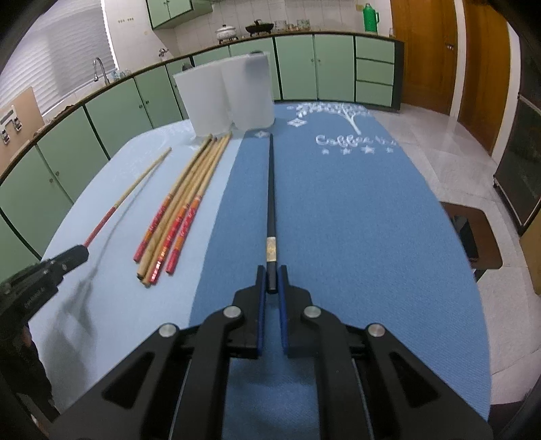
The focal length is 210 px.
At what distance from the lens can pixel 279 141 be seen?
27.1cm

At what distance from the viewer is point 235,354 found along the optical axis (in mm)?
64

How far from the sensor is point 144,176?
266mm

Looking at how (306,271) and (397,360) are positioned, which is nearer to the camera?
(397,360)

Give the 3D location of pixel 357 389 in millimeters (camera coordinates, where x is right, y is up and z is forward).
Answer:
(24, -47, 40)

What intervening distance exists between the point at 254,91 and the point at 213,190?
169mm

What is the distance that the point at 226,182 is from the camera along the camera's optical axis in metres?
0.223

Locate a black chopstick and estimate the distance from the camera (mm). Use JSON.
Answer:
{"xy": [270, 189], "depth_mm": 191}

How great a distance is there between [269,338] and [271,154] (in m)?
0.198

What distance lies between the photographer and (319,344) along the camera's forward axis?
0.200 feet

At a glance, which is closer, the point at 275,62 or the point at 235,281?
the point at 235,281

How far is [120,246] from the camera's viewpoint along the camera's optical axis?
182mm

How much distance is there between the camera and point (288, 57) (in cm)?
149.6

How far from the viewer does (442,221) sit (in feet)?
0.486

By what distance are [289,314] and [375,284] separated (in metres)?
0.080

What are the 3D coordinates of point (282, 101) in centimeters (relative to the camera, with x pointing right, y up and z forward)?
(11.3, 124.5, 189.7)

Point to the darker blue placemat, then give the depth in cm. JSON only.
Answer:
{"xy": [355, 220], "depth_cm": 16.5}

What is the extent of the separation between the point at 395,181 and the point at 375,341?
0.184 meters

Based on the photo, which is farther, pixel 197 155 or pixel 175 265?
pixel 197 155
